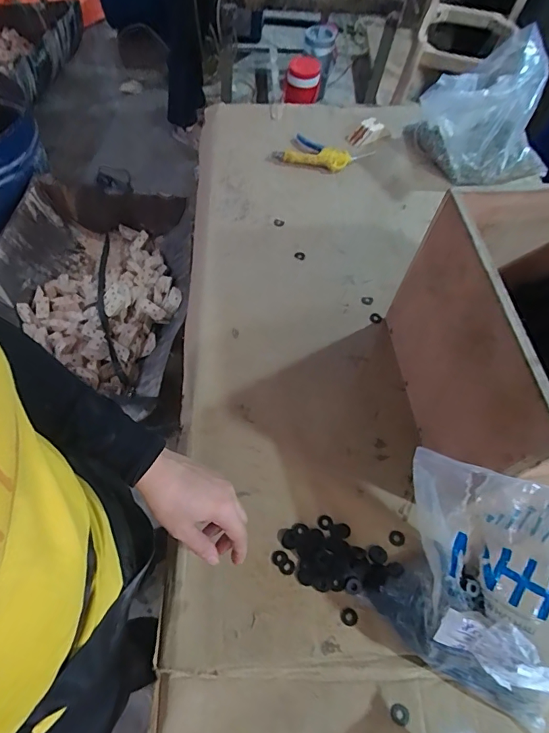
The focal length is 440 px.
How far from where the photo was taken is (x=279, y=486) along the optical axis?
0.569 metres

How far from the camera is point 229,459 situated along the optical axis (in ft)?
1.910

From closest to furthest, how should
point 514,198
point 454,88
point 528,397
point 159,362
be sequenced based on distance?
1. point 528,397
2. point 514,198
3. point 454,88
4. point 159,362

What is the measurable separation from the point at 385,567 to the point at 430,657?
0.103 metres

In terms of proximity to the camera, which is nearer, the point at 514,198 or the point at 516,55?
the point at 514,198

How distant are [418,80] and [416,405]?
187.9 cm

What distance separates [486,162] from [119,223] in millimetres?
1501

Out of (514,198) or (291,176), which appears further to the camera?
(291,176)

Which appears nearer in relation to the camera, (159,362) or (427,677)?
(427,677)

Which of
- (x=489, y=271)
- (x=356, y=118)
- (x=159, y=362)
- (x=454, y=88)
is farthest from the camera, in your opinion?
(x=159, y=362)

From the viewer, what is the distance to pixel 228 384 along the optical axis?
0.645m

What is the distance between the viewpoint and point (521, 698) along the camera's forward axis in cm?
43.2

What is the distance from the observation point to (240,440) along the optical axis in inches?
23.56

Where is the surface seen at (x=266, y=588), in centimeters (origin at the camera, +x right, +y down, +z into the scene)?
(-1.1, 26.3, 50.1)

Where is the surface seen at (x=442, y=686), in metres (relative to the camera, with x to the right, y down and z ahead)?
(0.182, 0.350, 0.470)

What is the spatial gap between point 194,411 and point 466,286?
37.3cm

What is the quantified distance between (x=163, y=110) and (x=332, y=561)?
2.708 meters

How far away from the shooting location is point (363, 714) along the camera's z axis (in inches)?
17.56

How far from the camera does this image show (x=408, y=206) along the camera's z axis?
2.873 ft

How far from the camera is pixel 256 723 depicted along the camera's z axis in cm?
42.5

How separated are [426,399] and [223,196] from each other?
53.7 centimetres

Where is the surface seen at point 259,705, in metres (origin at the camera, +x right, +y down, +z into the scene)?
(-0.016, 0.356, 0.435)

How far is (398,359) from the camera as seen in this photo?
68.4 cm
